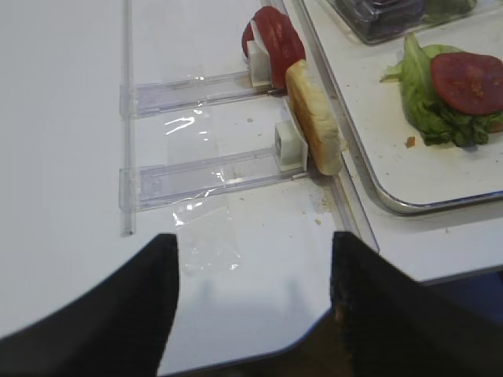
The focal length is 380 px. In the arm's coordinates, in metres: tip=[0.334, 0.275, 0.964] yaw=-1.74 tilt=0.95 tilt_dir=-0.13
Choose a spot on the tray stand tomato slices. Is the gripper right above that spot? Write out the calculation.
Tray stand tomato slices: pixel (275, 35)
Spot straight below the gripper: (265, 345)
Gap right in the image ~ 0.016 m
Gap up in the image ~ 0.239 m
Image right, in the arm's axes = (cos(yaw), sin(yaw)) = (cos(-1.74), sin(-1.74)) = (-0.168, -0.986)
Image up, in the arm's axes = (-sin(yaw), cos(yaw)) = (0.986, -0.168)
Move = gap right * image right + gap up * image up = 0.016 * (-0.168, -0.986) + 0.239 * (0.986, -0.168) = (0.233, -0.056) m
Target = tip + move = (0.334, 0.275) + (0.233, -0.056) = (0.567, 0.219) m
Length of the move = sqrt(0.233**2 + (-0.056)**2) = 0.240 m
Lined up (within 0.02 m)? 0.240 >= 0.02, so no
